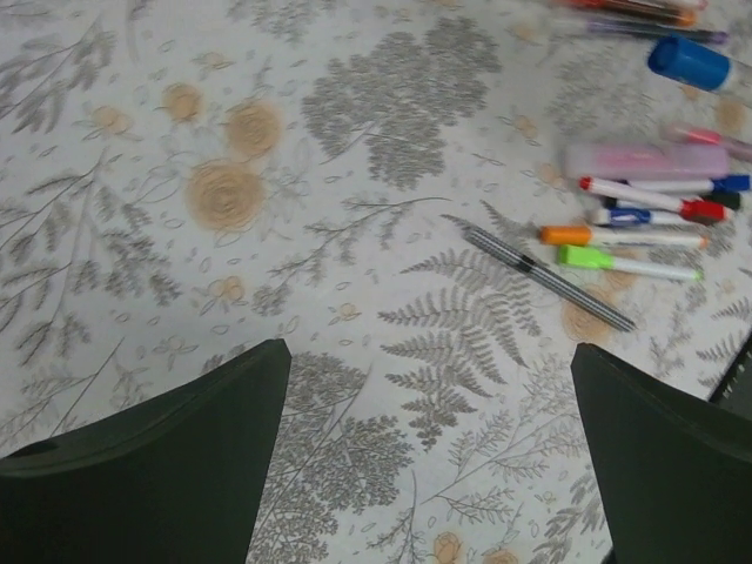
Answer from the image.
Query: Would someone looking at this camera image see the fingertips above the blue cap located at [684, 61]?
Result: no
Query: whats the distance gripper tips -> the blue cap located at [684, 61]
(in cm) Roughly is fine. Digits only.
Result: 15
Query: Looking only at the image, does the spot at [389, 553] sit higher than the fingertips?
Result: no
